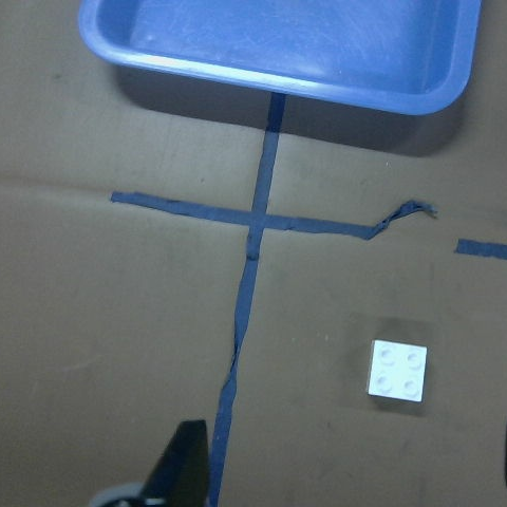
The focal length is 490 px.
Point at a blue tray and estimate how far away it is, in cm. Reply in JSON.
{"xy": [390, 55], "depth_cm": 35.4}
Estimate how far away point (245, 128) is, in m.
0.345
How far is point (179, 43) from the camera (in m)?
0.357
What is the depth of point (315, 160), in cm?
34.1
